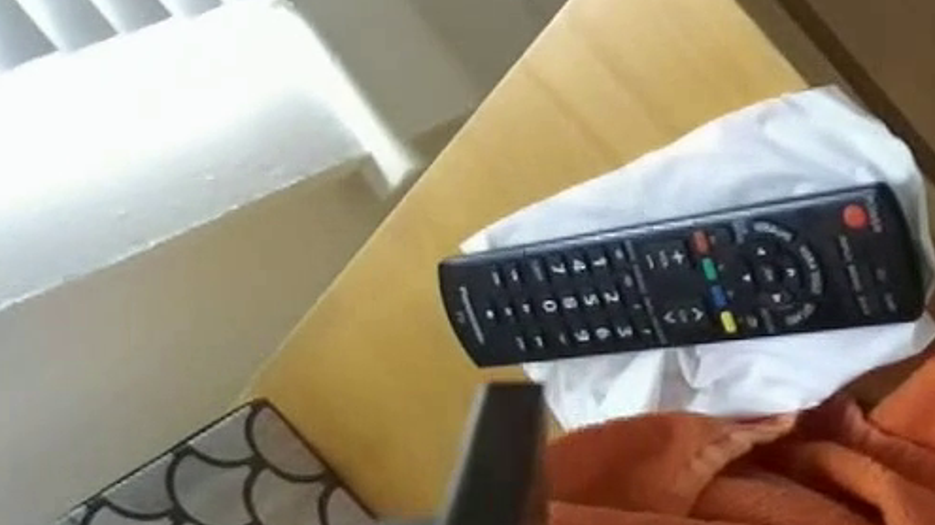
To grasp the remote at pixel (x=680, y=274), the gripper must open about 5 cm.
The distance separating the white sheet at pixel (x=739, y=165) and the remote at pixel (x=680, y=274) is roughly 5 cm.
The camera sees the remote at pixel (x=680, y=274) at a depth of 51 cm.
